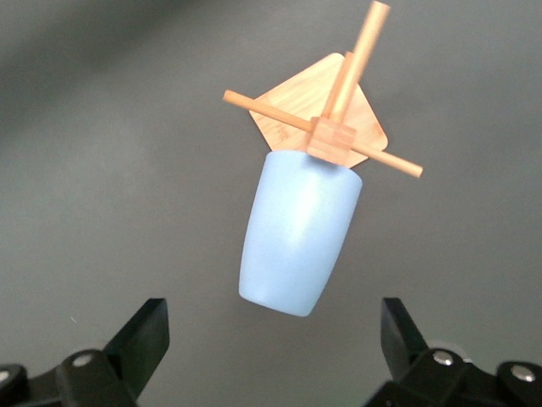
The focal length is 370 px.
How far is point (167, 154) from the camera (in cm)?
57.7
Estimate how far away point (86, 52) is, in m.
0.554
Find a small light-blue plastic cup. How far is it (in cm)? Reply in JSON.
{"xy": [306, 195], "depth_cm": 24.9}
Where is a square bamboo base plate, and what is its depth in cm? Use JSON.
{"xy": [302, 95], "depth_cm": 54.5}
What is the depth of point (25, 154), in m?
0.585
